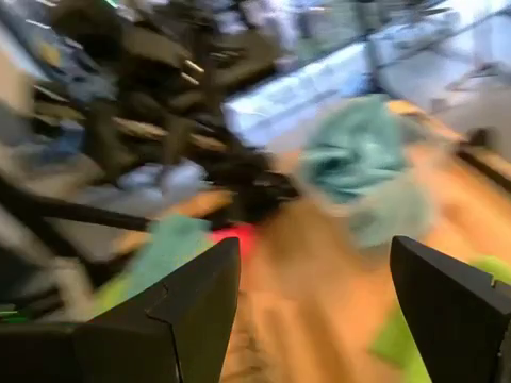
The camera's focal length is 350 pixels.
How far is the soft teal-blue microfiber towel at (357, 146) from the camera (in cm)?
51.7
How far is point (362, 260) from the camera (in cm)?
52.8
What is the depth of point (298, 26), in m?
3.410
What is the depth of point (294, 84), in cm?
352.0
